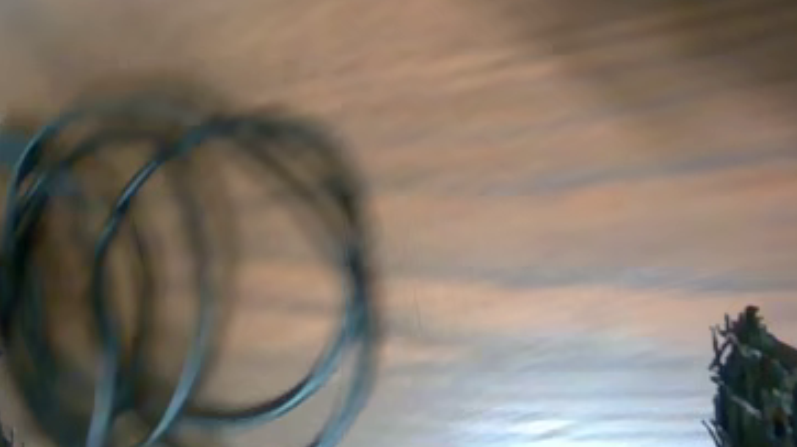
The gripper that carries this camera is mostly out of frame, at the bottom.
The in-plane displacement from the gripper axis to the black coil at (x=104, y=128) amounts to 9.4 centimeters to the left and 3.4 centimeters down.
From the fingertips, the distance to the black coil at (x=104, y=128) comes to 21.9 centimeters.
